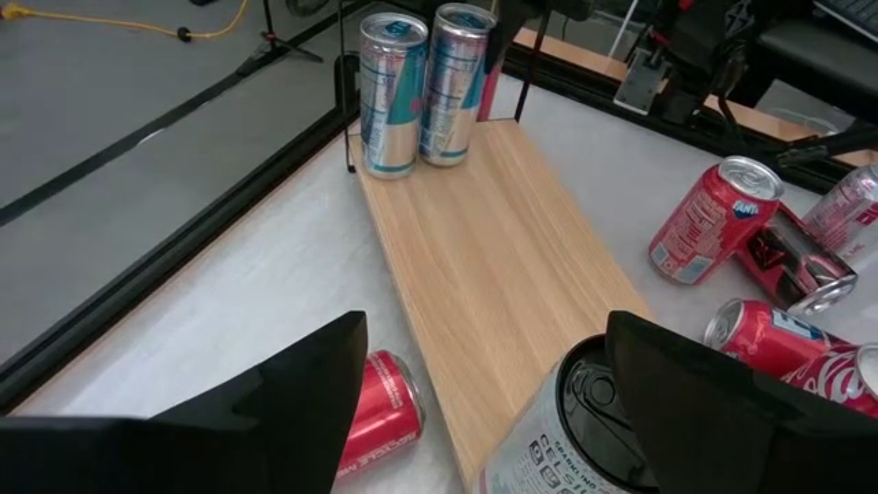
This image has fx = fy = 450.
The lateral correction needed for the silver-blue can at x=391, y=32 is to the left.
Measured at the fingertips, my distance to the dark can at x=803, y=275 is 17.4 inches.
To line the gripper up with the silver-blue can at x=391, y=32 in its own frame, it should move 2.0 inches to the left and 3.8 inches up.
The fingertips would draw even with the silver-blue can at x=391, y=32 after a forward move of 10.8 inches.
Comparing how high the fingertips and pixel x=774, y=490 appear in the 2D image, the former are higher.
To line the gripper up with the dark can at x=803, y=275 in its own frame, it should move 12.8 inches to the right and 4.1 inches down.
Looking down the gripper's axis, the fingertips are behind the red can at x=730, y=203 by 10.4 inches.
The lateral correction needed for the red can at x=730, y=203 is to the right.
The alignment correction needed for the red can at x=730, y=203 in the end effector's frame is 9.1 inches to the right and 1.3 inches down.
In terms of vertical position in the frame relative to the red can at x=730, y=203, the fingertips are further down.
